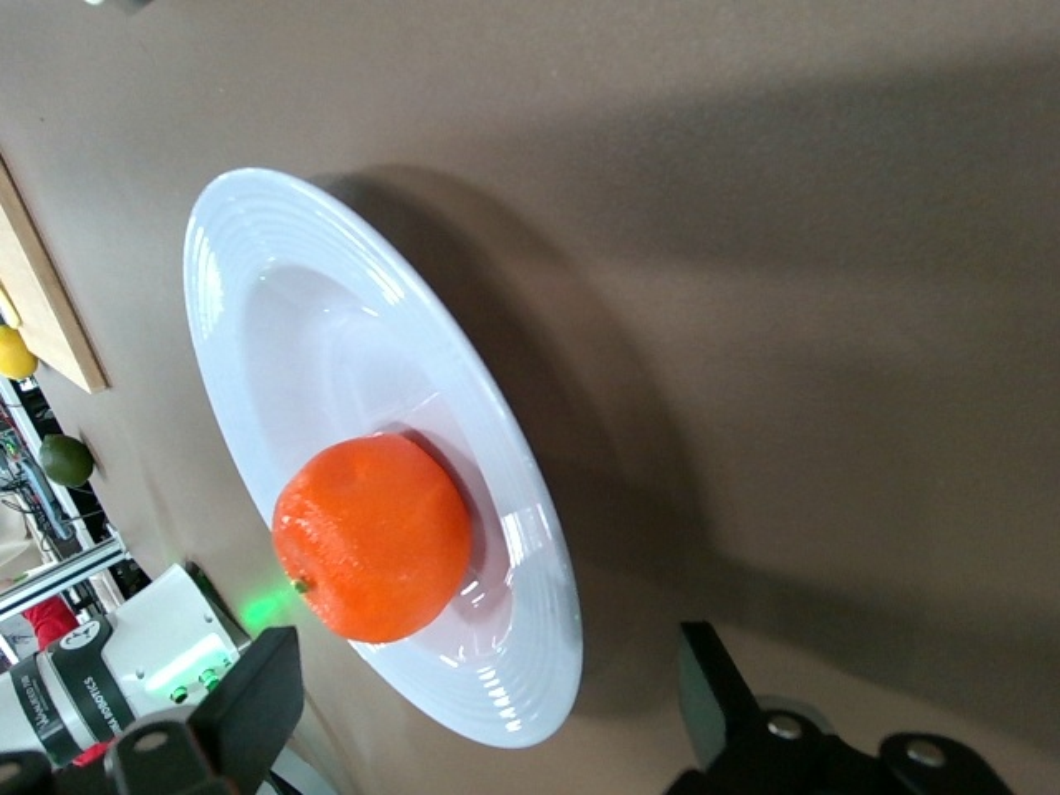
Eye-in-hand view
The width across the orange works out to 0.066 m.
